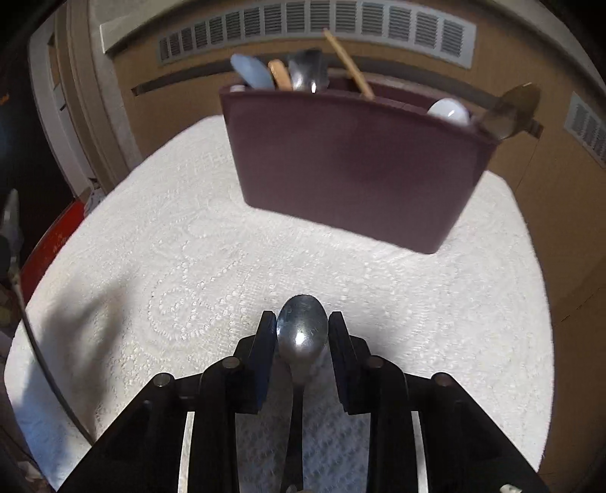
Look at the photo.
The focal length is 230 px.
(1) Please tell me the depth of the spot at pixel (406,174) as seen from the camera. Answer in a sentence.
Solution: The spot at pixel (406,174) lies at roughly 12.3 cm from the camera.
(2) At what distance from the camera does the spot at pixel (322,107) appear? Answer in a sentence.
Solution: The spot at pixel (322,107) lies at roughly 11.0 cm from the camera.
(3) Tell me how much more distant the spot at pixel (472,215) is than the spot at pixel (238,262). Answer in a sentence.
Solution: The camera's distance to the spot at pixel (472,215) is greater than its distance to the spot at pixel (238,262) by 3.2 cm.
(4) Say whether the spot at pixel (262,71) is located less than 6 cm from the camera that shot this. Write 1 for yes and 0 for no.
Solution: 0
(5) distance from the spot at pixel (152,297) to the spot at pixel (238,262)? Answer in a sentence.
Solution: The straight-line distance between the spot at pixel (152,297) and the spot at pixel (238,262) is 7.2 cm.
